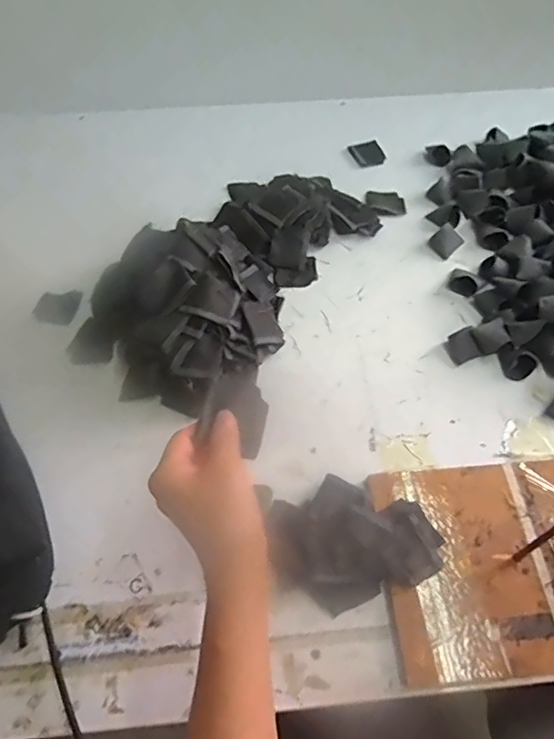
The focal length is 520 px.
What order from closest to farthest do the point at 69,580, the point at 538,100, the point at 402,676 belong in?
the point at 402,676
the point at 69,580
the point at 538,100

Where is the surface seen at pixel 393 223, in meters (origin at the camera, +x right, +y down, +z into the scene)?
(0.162, -0.204, 0.726)

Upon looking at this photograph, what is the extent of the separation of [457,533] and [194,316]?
1.080 feet

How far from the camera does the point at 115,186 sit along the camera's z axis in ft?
2.63

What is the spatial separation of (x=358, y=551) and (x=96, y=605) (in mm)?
236

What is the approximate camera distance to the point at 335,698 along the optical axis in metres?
0.42

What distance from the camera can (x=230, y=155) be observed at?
0.80 metres

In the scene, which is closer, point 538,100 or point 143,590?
point 143,590

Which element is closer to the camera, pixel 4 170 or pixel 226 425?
pixel 226 425

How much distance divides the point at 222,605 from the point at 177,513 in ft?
0.21

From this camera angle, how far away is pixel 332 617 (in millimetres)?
454

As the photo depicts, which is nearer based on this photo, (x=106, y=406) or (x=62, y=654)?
(x=62, y=654)

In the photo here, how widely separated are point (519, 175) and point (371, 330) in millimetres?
355

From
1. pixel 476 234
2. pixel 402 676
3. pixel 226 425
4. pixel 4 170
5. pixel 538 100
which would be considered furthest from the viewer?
pixel 538 100

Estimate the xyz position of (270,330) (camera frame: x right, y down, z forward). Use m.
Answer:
(-0.007, -0.045, 0.588)

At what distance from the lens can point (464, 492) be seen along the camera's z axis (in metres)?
0.51

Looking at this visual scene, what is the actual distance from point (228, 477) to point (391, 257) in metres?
0.46

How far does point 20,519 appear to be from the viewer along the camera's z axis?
45.0 centimetres

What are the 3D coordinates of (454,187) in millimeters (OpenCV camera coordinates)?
(251, -256, 732)

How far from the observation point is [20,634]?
44.1 cm

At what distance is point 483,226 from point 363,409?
0.33 metres

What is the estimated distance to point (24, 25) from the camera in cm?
79.5

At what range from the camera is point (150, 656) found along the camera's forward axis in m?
0.44
